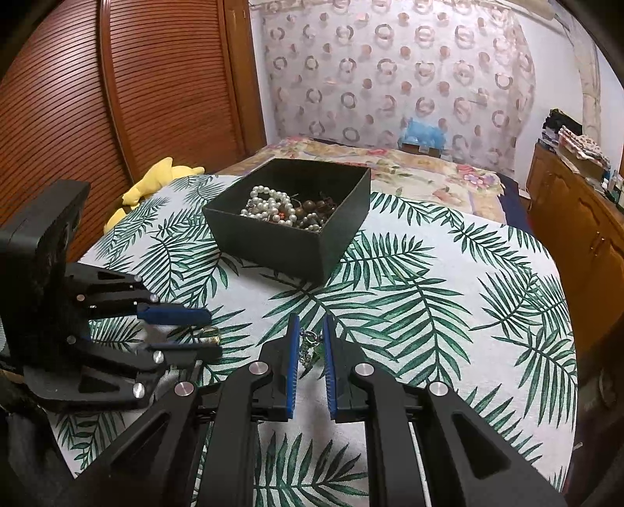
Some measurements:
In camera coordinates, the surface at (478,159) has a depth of 57 inches.
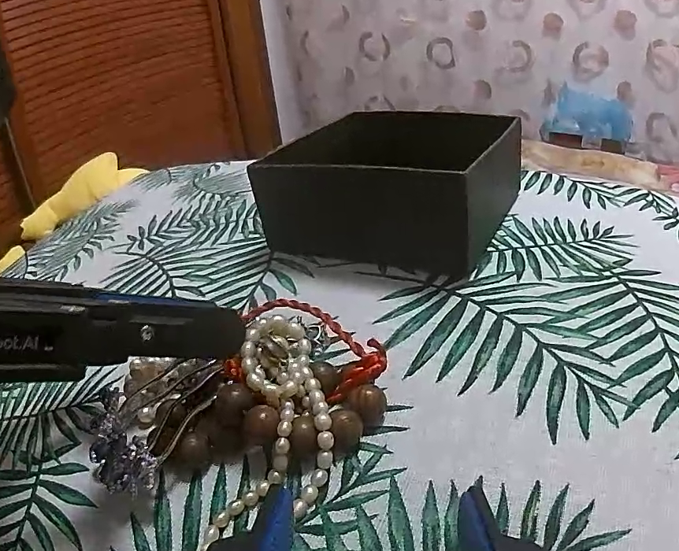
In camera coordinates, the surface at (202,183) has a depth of 18 inches.
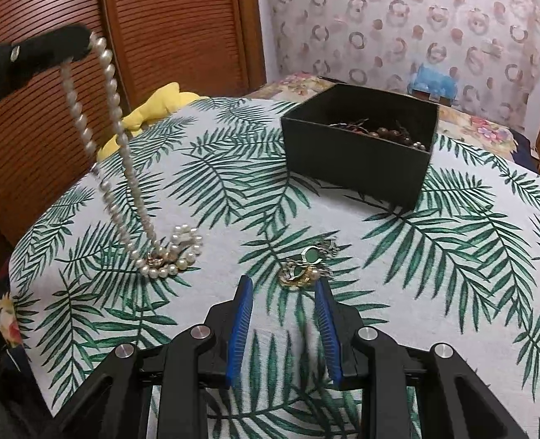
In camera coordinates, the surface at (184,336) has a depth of 3 inches.
